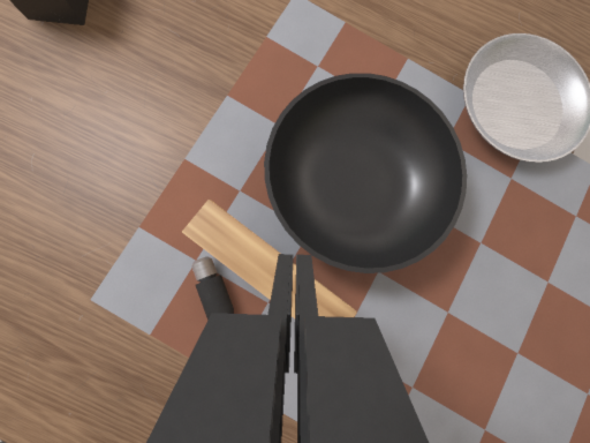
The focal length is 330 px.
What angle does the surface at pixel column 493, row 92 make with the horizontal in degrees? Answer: 0
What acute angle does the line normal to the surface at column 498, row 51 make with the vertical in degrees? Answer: 39
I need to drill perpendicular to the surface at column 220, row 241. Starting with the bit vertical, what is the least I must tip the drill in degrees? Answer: 0
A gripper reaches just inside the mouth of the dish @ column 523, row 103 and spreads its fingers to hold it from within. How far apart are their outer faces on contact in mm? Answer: 96
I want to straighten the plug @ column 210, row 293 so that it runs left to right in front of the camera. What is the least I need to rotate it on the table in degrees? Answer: 68
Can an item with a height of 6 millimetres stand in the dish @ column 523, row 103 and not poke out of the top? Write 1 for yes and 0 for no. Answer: 1
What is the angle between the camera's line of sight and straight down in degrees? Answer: 9
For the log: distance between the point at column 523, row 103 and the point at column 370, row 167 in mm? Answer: 131
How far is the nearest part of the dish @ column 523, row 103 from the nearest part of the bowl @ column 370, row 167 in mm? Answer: 34
